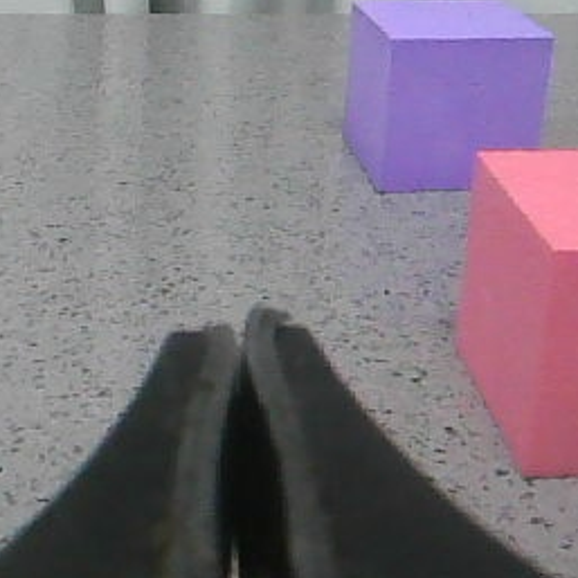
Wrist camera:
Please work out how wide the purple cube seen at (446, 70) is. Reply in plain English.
Something like 3.1 inches.
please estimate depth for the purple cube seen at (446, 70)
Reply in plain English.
I'd say 15.6 inches.
